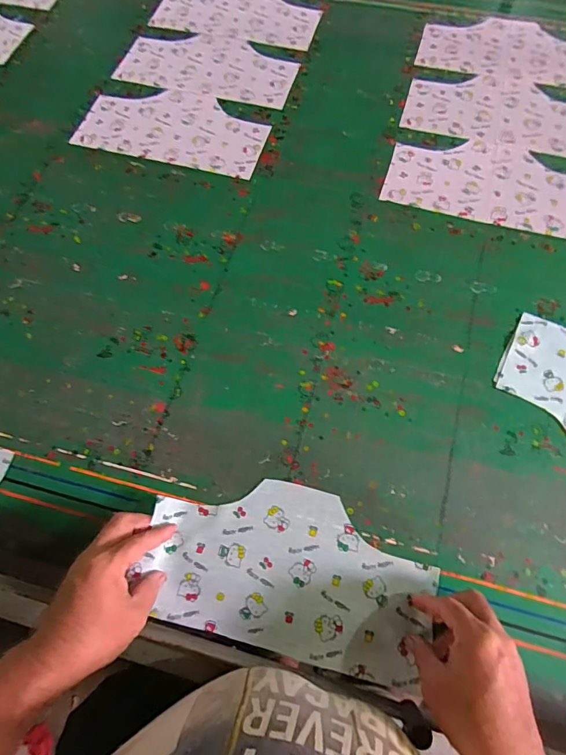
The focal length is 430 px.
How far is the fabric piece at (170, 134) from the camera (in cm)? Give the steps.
Edges: (90, 110), (264, 146)
Physical span ≈ 30.1 cm
Apparent span = √((264 - 90)² + (146 - 110)²) = 178 px
Distance = focal length × physical span / apparent span = 430 × 30.1 / 178 = 72.7 cm
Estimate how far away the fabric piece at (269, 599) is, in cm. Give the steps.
Edges: (156, 501), (435, 593)
Physical span ≈ 32.0 cm
Apparent span = √((435 - 156)² + (593 - 501)²) = 294 px
Distance = focal length × physical span / apparent span = 430 × 32.0 / 294 = 46.8 cm
